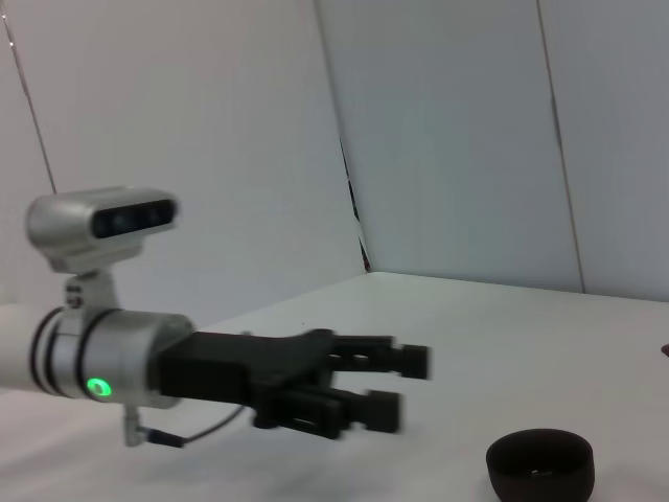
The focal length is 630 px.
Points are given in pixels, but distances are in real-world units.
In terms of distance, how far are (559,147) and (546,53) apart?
9.3cm

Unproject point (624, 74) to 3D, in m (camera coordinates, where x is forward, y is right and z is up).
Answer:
(0.562, 0.249, 0.156)

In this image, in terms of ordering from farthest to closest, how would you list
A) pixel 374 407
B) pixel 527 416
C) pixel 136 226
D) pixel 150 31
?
pixel 150 31, pixel 527 416, pixel 136 226, pixel 374 407

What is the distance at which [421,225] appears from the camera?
0.862 m

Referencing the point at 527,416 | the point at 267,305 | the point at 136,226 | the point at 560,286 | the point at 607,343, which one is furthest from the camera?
the point at 267,305

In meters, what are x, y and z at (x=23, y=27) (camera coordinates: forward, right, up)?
(0.723, -0.360, 0.255)

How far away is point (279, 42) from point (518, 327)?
529 millimetres

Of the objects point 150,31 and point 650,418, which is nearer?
point 650,418

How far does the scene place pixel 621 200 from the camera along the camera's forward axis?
602 millimetres

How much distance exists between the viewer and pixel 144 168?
0.806 meters

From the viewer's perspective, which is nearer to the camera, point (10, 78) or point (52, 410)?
point (52, 410)

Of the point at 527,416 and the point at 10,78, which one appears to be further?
the point at 10,78

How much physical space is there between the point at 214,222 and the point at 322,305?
0.186 m

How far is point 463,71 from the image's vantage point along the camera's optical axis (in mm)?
715

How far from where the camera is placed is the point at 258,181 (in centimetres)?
89.1

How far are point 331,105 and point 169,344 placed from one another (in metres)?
0.632

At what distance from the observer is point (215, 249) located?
86.6 centimetres

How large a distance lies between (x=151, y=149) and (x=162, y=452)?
0.442m

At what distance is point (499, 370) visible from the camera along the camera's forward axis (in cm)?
51.2

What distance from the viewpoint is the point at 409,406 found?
1.565 feet

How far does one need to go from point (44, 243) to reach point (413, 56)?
54.1 centimetres

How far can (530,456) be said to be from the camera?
13.20 inches

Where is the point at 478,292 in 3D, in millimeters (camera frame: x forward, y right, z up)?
(759, 164, -48)
